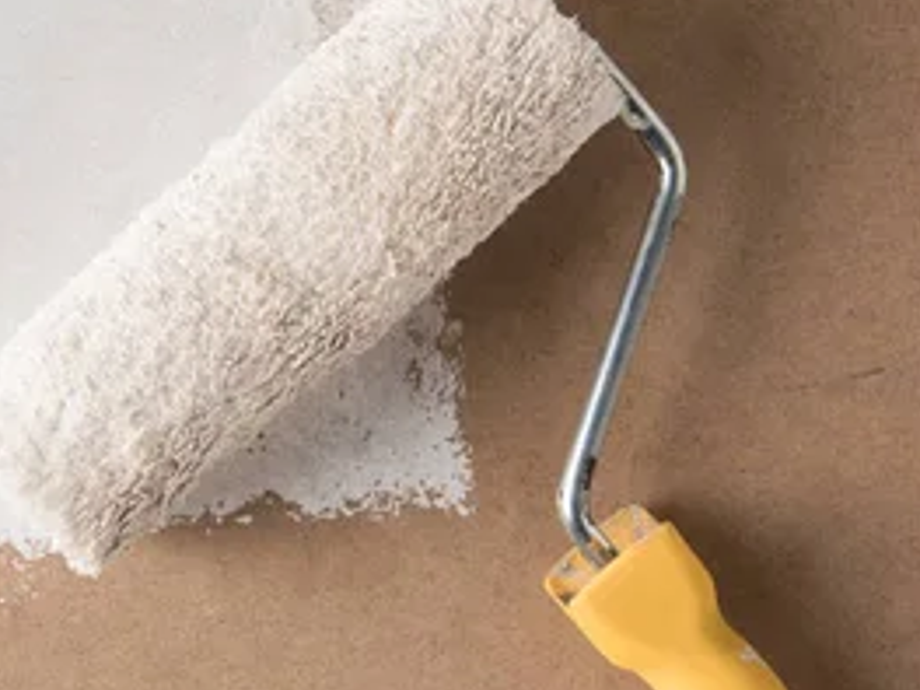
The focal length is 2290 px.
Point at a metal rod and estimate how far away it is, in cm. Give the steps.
Pixel: (624, 327)
Edges: (575, 544), (662, 120)
Span in the image = sqrt((662 - 575)**2 + (544 - 120)**2) = 433 px
Physical span ~ 10.7 cm
Depth = focal length * physical span / span in the image = 2290 * 10.7 / 433 = 56.6 cm
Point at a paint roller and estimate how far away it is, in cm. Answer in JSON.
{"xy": [334, 292], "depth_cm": 54.1}
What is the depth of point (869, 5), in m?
0.583
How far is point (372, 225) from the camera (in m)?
0.539
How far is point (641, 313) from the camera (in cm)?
56.8
